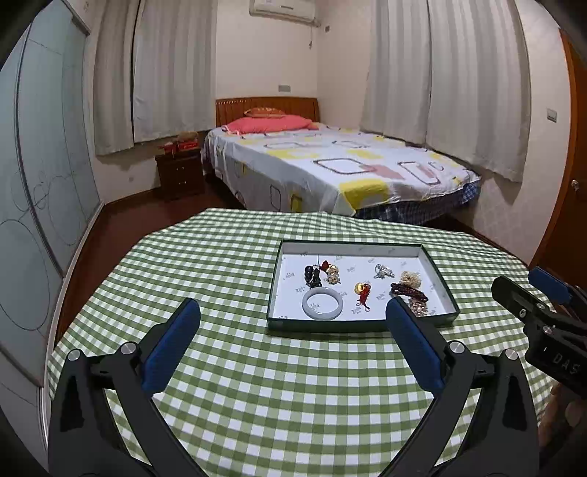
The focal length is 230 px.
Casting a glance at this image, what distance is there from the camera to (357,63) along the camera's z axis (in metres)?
1.832

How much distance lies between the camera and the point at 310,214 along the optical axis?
654 mm

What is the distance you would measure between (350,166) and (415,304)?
2.145 ft

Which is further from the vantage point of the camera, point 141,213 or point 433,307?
point 141,213

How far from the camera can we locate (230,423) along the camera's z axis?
19.4 cm

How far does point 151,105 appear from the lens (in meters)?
1.569

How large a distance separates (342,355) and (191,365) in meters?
0.215

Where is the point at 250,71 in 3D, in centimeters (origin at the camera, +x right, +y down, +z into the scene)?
(-48.9, -186.9, 202.8)

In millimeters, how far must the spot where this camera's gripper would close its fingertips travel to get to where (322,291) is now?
266

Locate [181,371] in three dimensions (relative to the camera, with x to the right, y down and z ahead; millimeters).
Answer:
(-157, 188, 247)

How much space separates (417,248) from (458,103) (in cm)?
152.0

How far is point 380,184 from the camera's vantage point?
72.1 cm

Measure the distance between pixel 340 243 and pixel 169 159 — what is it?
75.25 inches

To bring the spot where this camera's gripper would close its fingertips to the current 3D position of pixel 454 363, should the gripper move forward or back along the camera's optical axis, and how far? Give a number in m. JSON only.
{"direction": "back", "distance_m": 0.075}

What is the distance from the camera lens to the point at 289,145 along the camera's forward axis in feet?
4.111

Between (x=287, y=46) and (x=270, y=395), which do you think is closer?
(x=270, y=395)

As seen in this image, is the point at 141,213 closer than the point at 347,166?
No

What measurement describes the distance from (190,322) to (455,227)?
1.923 meters

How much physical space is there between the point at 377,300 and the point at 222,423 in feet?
1.028

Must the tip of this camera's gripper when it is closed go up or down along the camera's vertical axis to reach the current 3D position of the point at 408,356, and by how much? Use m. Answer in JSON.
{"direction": "down", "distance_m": 0.018}

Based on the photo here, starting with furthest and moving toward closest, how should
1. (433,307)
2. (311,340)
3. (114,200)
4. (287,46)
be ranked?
(287,46) > (114,200) > (433,307) > (311,340)

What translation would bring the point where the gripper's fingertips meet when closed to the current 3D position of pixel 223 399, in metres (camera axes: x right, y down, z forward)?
(-0.088, 0.171, 0.091)

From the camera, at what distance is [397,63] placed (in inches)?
54.37

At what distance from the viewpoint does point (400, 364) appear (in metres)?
0.261

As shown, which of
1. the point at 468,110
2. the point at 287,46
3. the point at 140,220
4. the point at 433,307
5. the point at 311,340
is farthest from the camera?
the point at 287,46

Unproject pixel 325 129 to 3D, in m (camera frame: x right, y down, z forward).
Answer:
(0.335, -1.135, 2.194)

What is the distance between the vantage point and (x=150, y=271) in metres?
0.421
